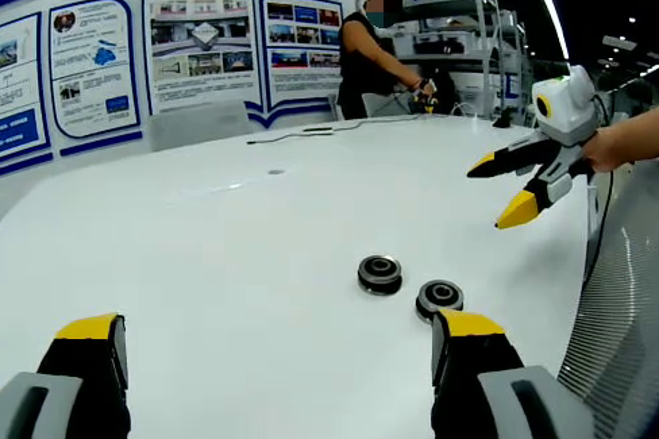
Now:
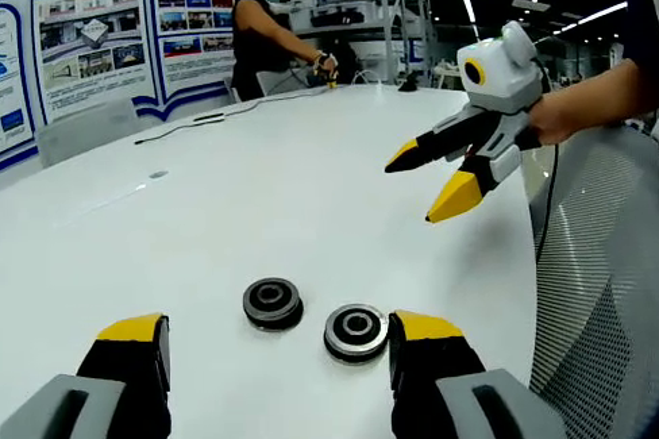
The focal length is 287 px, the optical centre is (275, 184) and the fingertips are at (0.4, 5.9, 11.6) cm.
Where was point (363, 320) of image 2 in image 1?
[447, 290]
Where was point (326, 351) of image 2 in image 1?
[417, 313]
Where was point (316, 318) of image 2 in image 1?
[412, 287]
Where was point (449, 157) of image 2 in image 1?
[519, 171]
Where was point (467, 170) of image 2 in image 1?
[529, 190]
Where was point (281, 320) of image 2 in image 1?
[388, 285]
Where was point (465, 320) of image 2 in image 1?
[509, 317]
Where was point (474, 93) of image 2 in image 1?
[543, 123]
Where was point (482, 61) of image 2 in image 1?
[550, 98]
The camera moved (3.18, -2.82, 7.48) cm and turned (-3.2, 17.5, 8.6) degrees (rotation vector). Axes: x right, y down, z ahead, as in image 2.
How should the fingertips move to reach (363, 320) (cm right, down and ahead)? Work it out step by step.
Match in image 1: (447, 290)
Lens distortion: significant, but it mostly cancels in the depth
Without the rotation = (447, 290) rotated by (3.2, -17.5, -8.6) degrees = (352, 243)
Disparity in y = 243 - 320 = -77 px
Pixels from centre = 243 - 184 = 59 px
Depth = (focal length * move down - pixels from centre * move ahead) / disparity = (287 * (-2.82) - 59 * 7.48) / (-77) = (-809.34 - 441.32) / (-77) = -1250.66 / (-77) = 16.2 cm
Right of the camera ≈ 5.6 cm
Down from the camera ≈ 8.7 cm
Offset = (right, down, depth) - fingertips = (5.6, 8.7, 16.2) - (0.4, 5.9, 11.6) = (5.2, 2.8, 4.6) cm
Would closing now pinch that exact spot? no
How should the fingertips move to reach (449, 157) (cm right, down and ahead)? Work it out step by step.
Match in image 1: (519, 171)
Lens distortion: too large to triangulate
Depth ≈ 26.4 cm
Right of the camera ≈ 18.4 cm
Down from the camera ≈ -2.8 cm
Offset = (right, down, depth) - fingertips = (18.4, -2.8, 26.4) - (0.4, 5.9, 11.6) = (18.0, -8.7, 14.8) cm
Would closing now pinch that exact spot? no
